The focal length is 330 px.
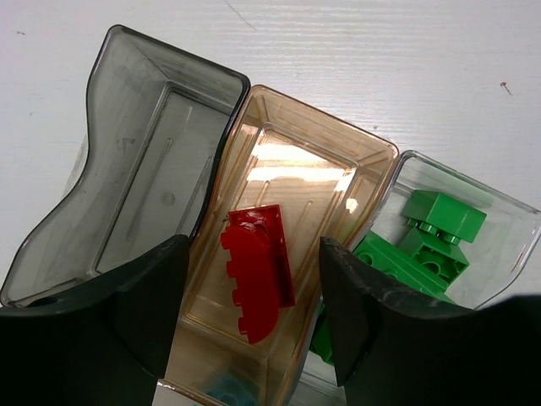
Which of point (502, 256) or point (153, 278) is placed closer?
point (153, 278)

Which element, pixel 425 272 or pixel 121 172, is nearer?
pixel 425 272

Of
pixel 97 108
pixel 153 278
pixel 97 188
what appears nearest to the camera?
pixel 153 278

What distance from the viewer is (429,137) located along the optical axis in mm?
221

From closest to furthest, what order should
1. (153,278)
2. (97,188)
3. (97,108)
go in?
1. (153,278)
2. (97,108)
3. (97,188)

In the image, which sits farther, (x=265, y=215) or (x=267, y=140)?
(x=267, y=140)

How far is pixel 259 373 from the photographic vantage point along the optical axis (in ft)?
0.692

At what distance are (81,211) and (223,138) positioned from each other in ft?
0.360

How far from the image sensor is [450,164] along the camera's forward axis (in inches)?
8.70

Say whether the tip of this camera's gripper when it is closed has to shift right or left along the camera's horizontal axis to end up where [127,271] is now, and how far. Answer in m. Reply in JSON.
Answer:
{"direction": "left", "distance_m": 0.036}

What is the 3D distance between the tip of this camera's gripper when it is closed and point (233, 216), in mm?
58

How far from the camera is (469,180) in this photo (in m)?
0.157

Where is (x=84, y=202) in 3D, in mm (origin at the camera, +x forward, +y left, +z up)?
(206, 112, 2)

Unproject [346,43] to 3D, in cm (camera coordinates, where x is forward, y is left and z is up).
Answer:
(22.3, -5.5, 11.0)

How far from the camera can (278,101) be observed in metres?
0.165

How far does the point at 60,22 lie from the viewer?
0.234 meters

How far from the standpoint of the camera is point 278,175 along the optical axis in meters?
0.227

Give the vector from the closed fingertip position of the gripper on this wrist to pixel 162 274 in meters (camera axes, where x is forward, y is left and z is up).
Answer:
(-0.036, 0.029, -0.007)

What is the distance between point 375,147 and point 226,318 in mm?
151

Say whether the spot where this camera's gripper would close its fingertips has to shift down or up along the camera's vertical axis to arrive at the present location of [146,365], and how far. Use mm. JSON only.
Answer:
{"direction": "down", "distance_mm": 31}

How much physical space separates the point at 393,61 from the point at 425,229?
0.377 feet

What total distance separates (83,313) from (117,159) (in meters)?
0.170

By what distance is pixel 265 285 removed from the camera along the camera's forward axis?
175 mm

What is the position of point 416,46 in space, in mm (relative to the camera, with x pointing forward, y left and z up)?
(220, -102, 107)

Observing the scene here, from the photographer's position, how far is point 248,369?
0.214m

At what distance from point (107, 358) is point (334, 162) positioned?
183mm

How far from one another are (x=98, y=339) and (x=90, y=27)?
241mm
